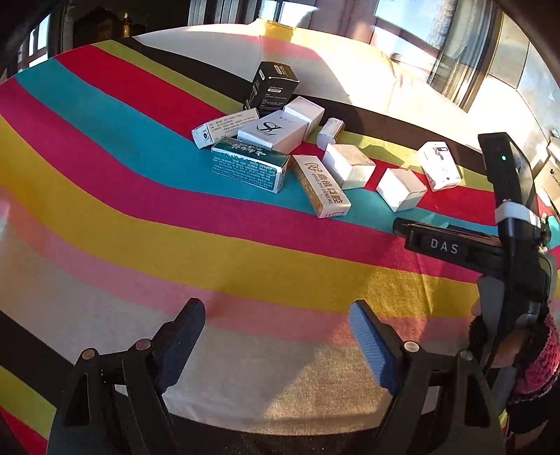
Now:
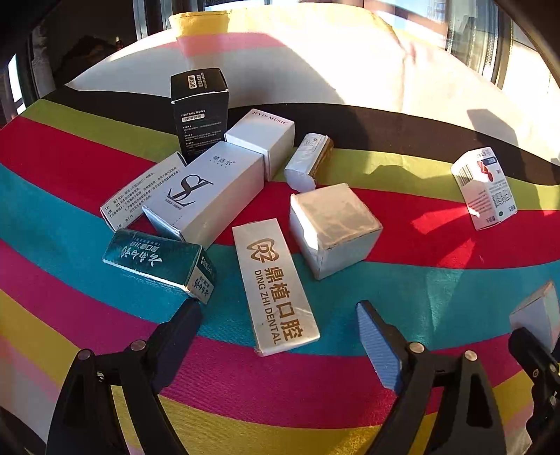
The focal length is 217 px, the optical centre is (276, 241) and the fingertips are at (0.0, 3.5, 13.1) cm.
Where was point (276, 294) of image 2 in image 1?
[325, 184]
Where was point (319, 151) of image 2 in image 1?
[339, 127]
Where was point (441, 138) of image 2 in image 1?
[410, 134]
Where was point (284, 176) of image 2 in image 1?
[316, 138]
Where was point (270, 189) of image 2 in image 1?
[305, 145]
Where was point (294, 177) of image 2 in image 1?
[323, 139]
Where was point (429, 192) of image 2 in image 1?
[401, 164]
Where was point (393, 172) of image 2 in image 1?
[378, 149]
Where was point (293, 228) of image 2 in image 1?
[326, 162]
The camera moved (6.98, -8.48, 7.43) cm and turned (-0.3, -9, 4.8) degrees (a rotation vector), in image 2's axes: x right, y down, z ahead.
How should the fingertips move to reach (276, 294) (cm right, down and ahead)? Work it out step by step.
In image 1: (325, 184)
Lens distortion: small
Corrected for the turn = (325, 184) rotated by (0.3, 9, -4.8) degrees = (357, 174)
Parallax in y = 174 - 294 = -120 px
Pixels from centre = 174 - 241 = -67 px
Depth = (focal length * move down - pixels from centre * move ahead) / parallax = (217 * (-8.48) - (-67) * 7.43) / (-120) = (-1840.16 - (-497.81)) / (-120) = -1342.35 / (-120) = 11.2 cm
Right of the camera = (x - centre x) * depth / focal length = (276 - 276) * 11.2 / 217 = 0.0 cm
Down from the camera = (y - centre y) * depth / focal length = (294 - 241) * 11.2 / 217 = 2.7 cm
From the fingertips = (right, down, depth) - fingertips = (0.0, 2.7, 11.2) - (0.0, 3.5, 13.1) = (0.0, -0.8, -1.9) cm
Between the fingers? maybe
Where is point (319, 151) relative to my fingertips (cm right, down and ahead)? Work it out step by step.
In image 1: (339, 127)
Lens distortion: too large to triangulate
Depth by eye ~ 15.0 cm
Right of the camera ~ 3.2 cm
Down from the camera ~ -6.7 cm
From the fingertips = (right, down, depth) - fingertips = (3.2, -6.7, 15.0) - (0.0, 3.5, 13.1) = (3.2, -10.2, 1.9) cm
Between the fingers? no
